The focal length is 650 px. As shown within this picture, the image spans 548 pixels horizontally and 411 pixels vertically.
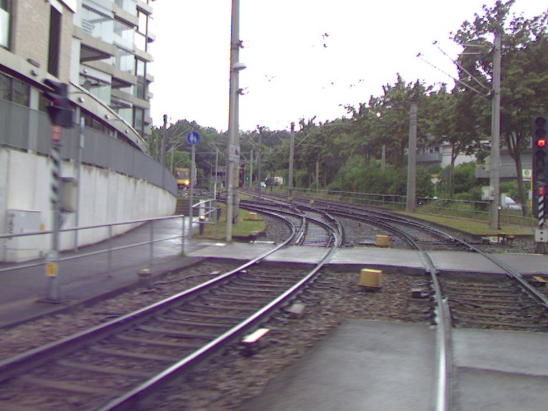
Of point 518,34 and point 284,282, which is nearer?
point 284,282

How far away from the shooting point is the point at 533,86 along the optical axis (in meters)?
30.0

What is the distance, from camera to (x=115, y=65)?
29.9 m

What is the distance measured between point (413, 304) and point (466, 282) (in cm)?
304

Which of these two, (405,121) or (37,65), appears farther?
(405,121)

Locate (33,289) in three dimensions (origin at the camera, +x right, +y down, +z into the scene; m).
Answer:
(-3.66, 1.24, 9.54)

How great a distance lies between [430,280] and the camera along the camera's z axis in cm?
1308

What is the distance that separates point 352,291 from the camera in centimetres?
1146

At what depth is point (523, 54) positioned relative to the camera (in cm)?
3270

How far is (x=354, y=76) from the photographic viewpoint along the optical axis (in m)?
26.0

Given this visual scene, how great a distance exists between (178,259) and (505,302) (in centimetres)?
633

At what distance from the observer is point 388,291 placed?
11571mm

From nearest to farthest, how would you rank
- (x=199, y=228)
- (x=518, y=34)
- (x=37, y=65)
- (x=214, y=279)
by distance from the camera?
(x=214, y=279), (x=37, y=65), (x=199, y=228), (x=518, y=34)

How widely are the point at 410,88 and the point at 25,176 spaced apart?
137 feet

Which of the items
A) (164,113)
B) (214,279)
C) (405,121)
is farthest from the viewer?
(164,113)

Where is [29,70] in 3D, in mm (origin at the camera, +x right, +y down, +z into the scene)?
(-6840, -3652, 17398)

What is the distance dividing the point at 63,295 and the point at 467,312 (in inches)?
230

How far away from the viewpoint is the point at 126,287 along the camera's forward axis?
10.6 metres

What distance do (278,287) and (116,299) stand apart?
321cm

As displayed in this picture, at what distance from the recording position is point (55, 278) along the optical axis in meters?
10.7

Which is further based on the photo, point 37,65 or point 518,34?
point 518,34

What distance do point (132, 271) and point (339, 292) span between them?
3.69 m

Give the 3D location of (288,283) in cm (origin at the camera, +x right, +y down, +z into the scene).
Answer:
(23, 140, 1234)
